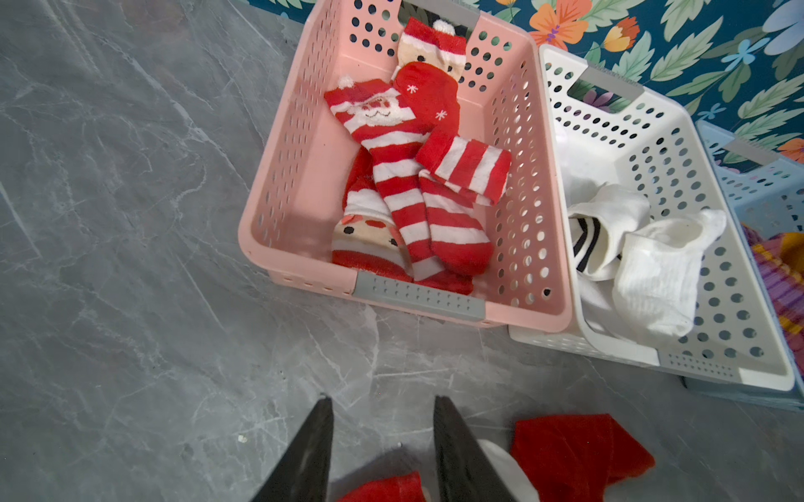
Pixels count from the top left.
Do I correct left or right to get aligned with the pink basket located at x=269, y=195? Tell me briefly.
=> Going by the photo, left.
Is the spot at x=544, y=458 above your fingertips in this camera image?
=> No.
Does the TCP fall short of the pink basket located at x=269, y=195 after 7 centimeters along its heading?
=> yes
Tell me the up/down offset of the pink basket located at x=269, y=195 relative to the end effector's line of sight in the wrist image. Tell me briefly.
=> Shift 3.9 centimeters up to line up.
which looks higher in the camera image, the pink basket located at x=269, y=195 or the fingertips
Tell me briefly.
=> The pink basket located at x=269, y=195 is higher in the camera image.
